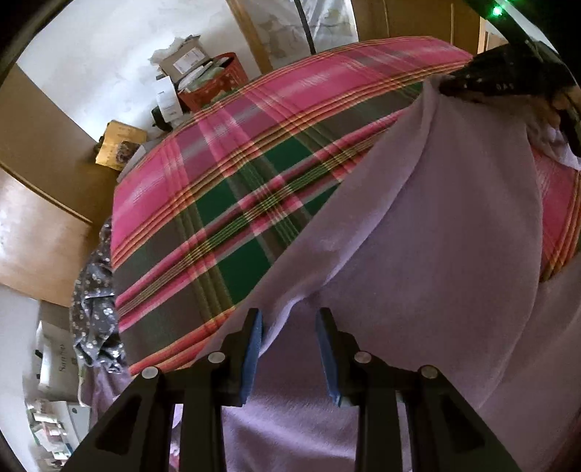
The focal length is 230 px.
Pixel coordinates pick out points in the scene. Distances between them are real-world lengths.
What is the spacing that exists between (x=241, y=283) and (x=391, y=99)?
0.242 meters

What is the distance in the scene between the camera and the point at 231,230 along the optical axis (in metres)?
0.175

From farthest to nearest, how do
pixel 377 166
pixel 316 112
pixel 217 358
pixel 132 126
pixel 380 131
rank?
pixel 132 126 > pixel 316 112 > pixel 380 131 > pixel 377 166 > pixel 217 358

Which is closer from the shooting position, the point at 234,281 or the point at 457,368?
the point at 457,368

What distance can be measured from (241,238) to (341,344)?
0.371 ft

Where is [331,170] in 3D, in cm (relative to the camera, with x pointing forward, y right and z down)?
(17.4, 3.3, -5.3)

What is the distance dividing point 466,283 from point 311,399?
12.0cm

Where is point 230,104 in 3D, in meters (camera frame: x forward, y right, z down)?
(0.272, -0.083, -0.189)

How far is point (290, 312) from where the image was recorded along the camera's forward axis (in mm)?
129

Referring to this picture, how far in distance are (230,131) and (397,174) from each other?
0.625 feet

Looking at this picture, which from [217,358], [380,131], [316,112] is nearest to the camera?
[217,358]

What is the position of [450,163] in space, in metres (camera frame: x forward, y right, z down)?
(0.143, 0.130, -0.063)

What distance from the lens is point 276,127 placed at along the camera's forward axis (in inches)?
8.54

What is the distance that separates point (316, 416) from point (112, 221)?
334 mm

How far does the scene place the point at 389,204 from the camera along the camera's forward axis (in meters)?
0.141

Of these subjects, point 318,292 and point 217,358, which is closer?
point 217,358

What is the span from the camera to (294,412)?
100 millimetres

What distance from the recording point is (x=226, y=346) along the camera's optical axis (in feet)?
0.270

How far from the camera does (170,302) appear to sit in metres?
0.165

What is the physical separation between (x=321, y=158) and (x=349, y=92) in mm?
116

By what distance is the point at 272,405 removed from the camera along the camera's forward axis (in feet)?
0.342

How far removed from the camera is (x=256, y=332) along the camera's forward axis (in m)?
0.098
